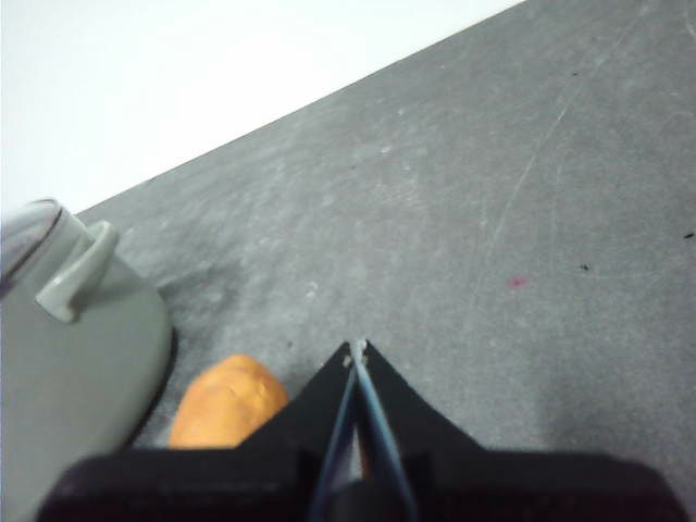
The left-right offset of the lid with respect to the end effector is 0.26 metres left.
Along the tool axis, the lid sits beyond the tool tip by 0.26 metres.
